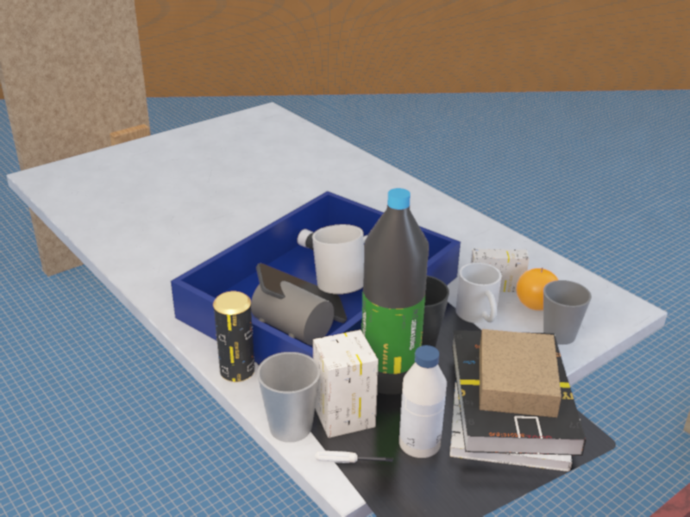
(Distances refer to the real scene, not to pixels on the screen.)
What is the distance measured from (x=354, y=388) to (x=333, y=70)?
3.776m

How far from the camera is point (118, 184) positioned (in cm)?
176.5

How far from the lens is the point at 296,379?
115.0cm

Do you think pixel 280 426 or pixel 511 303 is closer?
pixel 280 426

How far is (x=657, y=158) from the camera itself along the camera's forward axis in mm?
4080

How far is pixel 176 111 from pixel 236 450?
2.593m

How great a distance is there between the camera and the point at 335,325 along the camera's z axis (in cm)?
134.9

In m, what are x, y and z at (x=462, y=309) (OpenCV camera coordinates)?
(0.195, 0.085, 1.365)

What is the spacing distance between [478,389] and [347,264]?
31.2 centimetres

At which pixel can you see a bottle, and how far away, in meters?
(423,405), 1.058 meters

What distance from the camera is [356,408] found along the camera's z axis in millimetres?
1126

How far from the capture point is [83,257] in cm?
154.4

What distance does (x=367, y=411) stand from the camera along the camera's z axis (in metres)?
1.135

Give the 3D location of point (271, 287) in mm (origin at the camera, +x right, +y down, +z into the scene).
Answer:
(-115, 45, 1290)

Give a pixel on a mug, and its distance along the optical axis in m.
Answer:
(478,296), 1.336 m

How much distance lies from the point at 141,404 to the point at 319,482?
1601 millimetres

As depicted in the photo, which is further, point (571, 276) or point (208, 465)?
point (208, 465)

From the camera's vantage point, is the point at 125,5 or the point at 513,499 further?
the point at 125,5

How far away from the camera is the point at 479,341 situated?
1.245 meters
